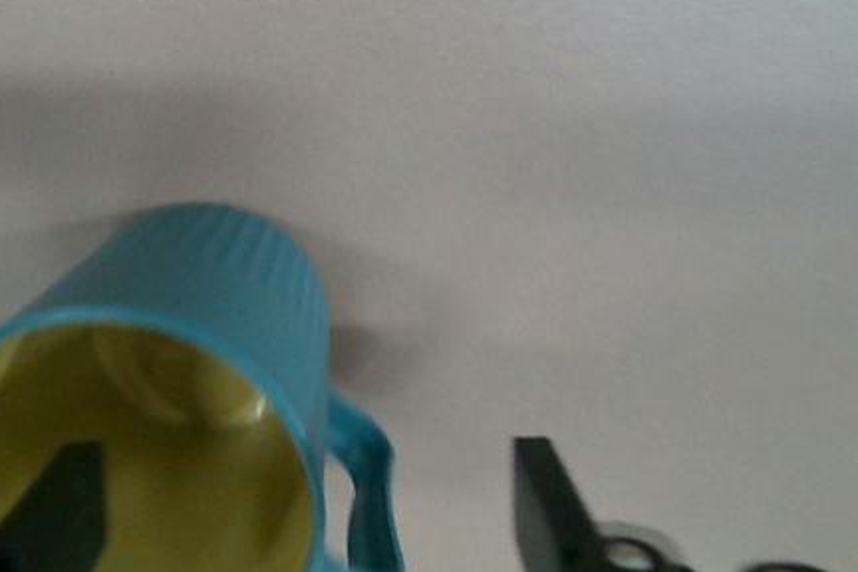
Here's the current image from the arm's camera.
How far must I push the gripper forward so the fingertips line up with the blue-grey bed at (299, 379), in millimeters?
No blue-grey bed visible.
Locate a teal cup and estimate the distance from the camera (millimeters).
(157, 435), 220 mm
